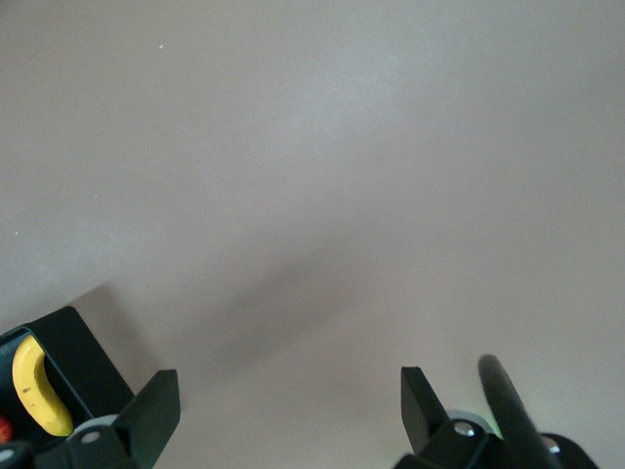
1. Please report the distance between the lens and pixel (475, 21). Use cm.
51.7 centimeters
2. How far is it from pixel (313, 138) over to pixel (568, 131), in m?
0.371 meters
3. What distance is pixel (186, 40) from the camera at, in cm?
52.2 centimeters
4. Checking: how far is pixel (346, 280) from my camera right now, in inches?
23.3 inches
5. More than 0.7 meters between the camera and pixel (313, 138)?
no
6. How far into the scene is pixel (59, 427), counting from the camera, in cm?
58.9 centimeters
